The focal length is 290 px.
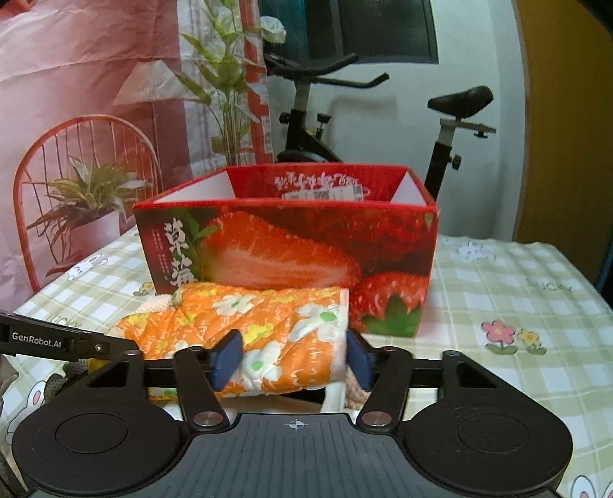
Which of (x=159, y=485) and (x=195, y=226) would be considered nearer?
(x=159, y=485)

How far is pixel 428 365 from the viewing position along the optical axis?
0.271 feet

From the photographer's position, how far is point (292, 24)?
3.981ft

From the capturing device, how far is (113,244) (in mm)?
530

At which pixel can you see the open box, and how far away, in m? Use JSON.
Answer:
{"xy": [291, 245], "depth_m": 0.241}

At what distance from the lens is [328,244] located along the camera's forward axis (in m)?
0.23

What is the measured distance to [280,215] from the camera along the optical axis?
0.23 metres

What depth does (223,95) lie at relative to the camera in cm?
78.2

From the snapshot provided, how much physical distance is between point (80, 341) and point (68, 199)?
0.54 meters

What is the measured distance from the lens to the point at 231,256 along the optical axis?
0.26 m

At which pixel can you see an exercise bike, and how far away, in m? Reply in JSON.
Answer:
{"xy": [297, 132], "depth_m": 1.070}

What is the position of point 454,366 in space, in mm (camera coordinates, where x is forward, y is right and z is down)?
(74, 49, 30)

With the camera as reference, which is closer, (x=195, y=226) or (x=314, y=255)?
(x=314, y=255)

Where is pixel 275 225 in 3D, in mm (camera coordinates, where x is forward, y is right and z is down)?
(236, -15, -35)

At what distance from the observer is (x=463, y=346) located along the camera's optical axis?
22.9 cm

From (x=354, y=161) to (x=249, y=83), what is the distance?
0.63m

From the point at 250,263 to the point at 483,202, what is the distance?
1.20 metres

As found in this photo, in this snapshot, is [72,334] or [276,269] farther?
[276,269]

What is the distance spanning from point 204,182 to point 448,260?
38.3 centimetres
